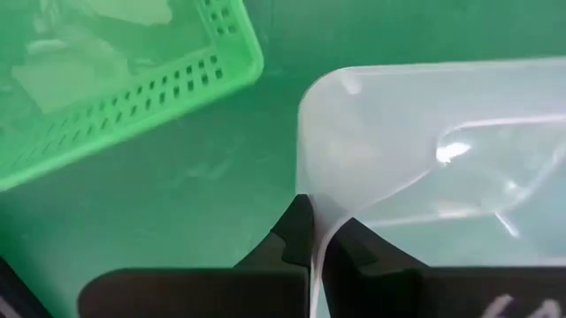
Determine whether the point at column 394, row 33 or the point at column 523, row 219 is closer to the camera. The point at column 394, row 33.
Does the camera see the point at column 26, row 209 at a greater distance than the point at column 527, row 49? Nope.
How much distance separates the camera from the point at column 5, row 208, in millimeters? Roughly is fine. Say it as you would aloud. One hundred seventy-four millimetres.
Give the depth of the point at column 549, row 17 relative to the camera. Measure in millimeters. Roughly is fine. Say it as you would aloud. Two hundred sixteen millimetres.
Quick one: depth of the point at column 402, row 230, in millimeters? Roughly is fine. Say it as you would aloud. Two hundred twelve millimetres.
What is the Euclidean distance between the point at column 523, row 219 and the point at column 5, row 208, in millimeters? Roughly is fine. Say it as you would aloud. Three hundred seventy-one millimetres.
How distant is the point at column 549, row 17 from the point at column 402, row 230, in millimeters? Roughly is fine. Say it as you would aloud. One hundred ninety-seven millimetres.
